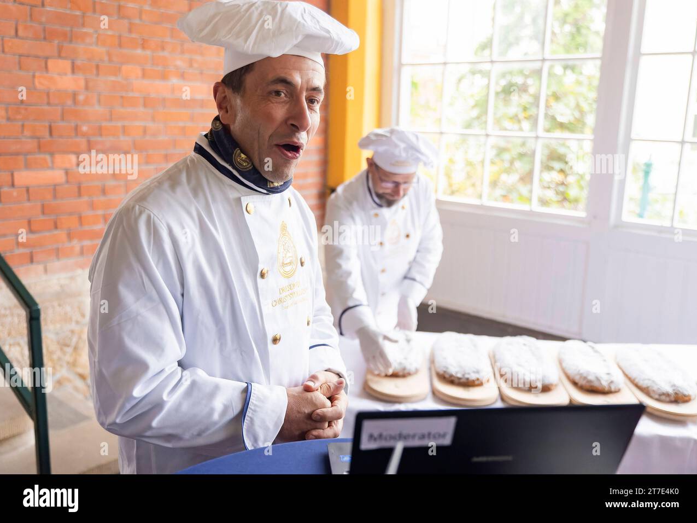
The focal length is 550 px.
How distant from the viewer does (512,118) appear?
4026 millimetres

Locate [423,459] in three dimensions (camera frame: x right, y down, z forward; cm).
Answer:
(8, 22, 61)

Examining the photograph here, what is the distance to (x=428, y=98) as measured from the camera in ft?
14.6

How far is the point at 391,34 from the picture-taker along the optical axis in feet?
14.6

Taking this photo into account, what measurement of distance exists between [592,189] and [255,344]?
3.13 meters

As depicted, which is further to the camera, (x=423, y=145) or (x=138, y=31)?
(x=138, y=31)

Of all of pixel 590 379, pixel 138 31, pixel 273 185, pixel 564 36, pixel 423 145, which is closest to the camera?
pixel 273 185

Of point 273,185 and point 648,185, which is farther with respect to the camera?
point 648,185

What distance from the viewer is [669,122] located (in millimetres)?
3399

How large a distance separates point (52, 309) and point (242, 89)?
216cm

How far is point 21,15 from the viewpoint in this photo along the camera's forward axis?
101 inches

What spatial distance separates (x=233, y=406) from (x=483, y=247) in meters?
3.34

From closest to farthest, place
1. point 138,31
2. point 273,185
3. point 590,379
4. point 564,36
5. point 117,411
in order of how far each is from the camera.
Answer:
point 117,411 → point 273,185 → point 590,379 → point 138,31 → point 564,36

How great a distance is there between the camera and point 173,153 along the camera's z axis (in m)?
3.34

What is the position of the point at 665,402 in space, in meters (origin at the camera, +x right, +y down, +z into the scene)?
(0.98, 0.44, 1.70)

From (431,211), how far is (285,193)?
1.60 metres

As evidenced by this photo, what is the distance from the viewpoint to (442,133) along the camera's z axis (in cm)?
439

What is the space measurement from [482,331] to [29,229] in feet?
9.87

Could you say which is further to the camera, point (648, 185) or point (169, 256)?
point (648, 185)

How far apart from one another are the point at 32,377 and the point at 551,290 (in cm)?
328

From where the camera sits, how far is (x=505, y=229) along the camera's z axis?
408 centimetres

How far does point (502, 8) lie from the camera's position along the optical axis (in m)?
3.92

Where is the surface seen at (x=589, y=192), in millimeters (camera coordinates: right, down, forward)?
(1626, -466, 3715)
